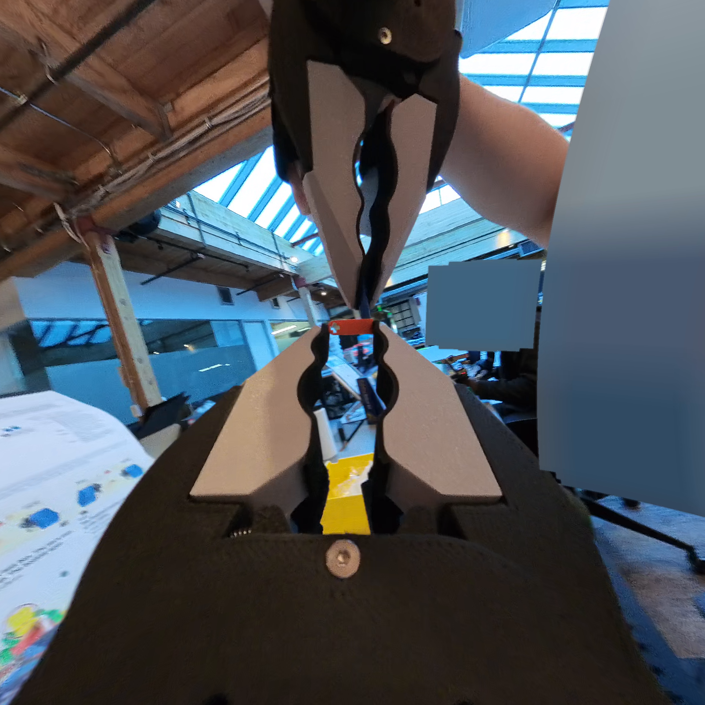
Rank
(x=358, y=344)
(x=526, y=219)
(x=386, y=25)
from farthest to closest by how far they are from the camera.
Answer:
(x=358, y=344) > (x=526, y=219) > (x=386, y=25)

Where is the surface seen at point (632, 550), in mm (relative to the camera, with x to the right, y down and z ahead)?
(1122, 795, 1187)

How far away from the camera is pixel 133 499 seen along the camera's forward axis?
6.3cm

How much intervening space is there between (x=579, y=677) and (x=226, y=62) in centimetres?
334.5

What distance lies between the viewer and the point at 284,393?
0.09 m

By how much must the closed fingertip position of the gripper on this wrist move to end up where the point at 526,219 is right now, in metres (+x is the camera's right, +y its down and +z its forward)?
(0.181, -0.124, 0.154)

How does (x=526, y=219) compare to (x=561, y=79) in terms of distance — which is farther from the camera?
(x=561, y=79)

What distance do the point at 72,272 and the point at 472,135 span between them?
5199 millimetres

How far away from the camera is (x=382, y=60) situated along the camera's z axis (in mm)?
131

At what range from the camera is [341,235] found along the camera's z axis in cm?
13.7

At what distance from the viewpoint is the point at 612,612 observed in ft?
0.15

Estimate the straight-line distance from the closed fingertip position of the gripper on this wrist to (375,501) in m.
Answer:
0.27

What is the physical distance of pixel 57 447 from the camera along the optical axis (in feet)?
1.47

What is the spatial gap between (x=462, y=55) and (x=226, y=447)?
2.62 metres

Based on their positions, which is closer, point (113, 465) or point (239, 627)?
point (239, 627)

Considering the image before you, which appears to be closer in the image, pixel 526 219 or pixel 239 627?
pixel 239 627

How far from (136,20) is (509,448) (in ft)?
10.24

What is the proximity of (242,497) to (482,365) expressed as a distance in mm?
1623

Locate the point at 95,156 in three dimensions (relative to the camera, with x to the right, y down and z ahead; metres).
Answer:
(-2.354, -1.796, 2.707)

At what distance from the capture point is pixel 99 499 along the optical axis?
1.463 feet

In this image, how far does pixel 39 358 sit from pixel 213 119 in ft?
10.92

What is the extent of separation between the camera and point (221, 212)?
499.7 centimetres

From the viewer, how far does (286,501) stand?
0.07m

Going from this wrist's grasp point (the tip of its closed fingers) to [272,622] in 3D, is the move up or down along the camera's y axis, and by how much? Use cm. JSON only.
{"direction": "down", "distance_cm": 5.4}

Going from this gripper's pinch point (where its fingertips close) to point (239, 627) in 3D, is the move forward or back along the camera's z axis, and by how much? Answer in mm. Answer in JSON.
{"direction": "back", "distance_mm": 110}

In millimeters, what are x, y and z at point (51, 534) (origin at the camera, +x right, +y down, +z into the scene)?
(-387, 234, 381)

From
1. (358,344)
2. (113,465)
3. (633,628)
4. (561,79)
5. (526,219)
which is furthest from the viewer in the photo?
(561,79)
